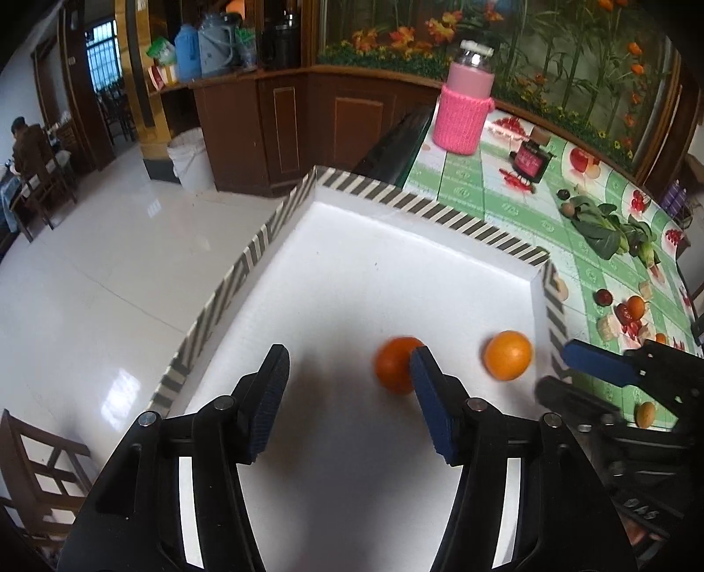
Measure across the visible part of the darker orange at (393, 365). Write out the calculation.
True size ≈ 3.1 cm
Edge pixels: (388, 391), (401, 336)
Size in pixels = √((401 - 388)² + (391 - 336)²) = 57 px
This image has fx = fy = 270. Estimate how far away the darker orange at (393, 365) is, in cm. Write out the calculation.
Depth = focal length × true size / size in pixels = 270 × 3.1 / 57 = 14.7 cm
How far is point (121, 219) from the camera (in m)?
1.348
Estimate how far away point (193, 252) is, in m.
1.193
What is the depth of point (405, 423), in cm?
14.0
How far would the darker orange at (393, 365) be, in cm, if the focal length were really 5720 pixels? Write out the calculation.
Depth = focal length × true size / size in pixels = 5720 × 3.1 / 57 = 311.1 cm
